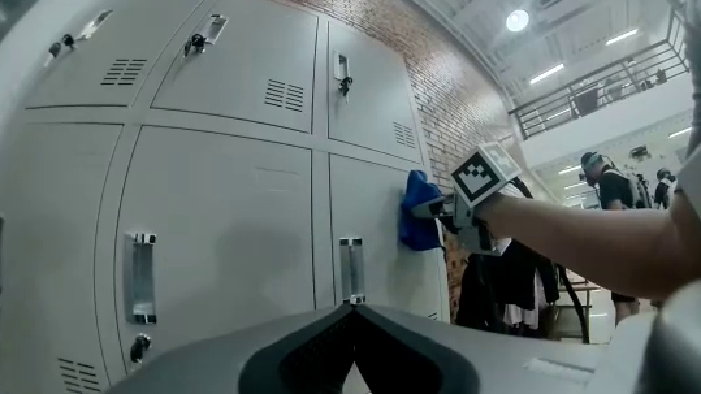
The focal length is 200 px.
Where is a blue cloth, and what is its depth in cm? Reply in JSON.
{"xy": [420, 234], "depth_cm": 36.9}
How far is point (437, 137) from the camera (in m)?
1.494
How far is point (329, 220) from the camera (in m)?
0.305
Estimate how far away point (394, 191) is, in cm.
39.6
